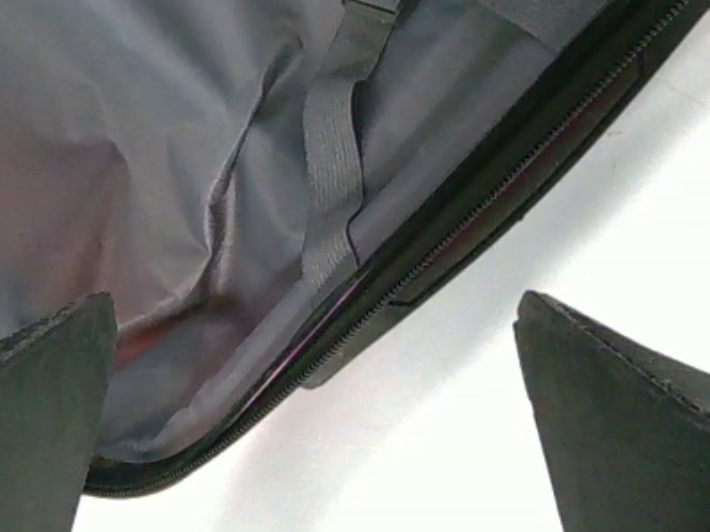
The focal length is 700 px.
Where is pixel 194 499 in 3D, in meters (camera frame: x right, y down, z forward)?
(-0.089, 0.129, 0.388)

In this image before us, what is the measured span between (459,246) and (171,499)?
0.838 feet

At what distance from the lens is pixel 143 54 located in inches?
12.84

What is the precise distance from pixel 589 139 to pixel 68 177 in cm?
24.9

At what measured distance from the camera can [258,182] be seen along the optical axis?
1.023ft

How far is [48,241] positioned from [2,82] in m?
0.099

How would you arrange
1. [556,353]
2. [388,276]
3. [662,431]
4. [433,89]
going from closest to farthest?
[662,431] → [556,353] → [388,276] → [433,89]

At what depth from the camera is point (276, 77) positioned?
0.312m

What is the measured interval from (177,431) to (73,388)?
148 mm

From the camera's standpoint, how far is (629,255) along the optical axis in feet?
0.996

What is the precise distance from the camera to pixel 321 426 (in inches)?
14.12

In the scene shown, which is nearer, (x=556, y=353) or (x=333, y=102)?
(x=556, y=353)

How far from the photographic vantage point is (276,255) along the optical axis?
1.040 feet

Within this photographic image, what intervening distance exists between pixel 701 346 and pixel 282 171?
194mm

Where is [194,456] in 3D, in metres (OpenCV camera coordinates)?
(-0.056, 0.066, 0.244)

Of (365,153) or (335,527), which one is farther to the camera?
(335,527)

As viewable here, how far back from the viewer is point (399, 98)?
27.8 centimetres

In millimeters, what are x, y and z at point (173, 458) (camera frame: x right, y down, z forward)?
(-67, 70, 256)

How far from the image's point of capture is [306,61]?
31.1cm

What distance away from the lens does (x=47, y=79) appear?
13.77 inches

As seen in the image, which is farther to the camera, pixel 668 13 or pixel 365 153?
pixel 365 153

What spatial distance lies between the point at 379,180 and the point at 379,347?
0.098 m

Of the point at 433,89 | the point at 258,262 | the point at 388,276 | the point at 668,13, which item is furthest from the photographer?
the point at 258,262
